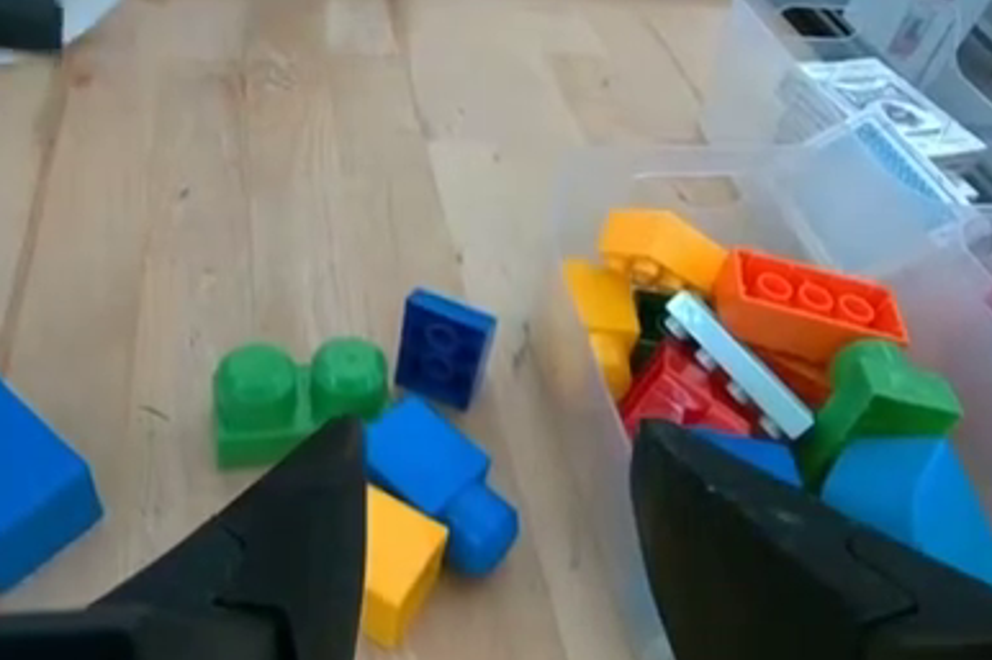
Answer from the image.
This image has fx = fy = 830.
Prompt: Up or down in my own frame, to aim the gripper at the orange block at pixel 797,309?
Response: down

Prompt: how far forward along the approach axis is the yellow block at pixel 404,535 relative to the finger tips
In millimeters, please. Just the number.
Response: 118

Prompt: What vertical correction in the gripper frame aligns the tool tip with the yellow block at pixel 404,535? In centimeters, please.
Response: down 9.9

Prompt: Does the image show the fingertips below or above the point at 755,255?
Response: below

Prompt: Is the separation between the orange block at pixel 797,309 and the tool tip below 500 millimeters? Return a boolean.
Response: true

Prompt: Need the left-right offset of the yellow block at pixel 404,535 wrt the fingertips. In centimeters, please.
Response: left 1.9

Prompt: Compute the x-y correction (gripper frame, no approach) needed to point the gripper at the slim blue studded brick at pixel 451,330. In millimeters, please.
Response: left 4; down 58

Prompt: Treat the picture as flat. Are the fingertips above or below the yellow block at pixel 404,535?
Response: above

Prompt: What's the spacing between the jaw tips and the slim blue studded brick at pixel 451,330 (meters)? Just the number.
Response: 0.194

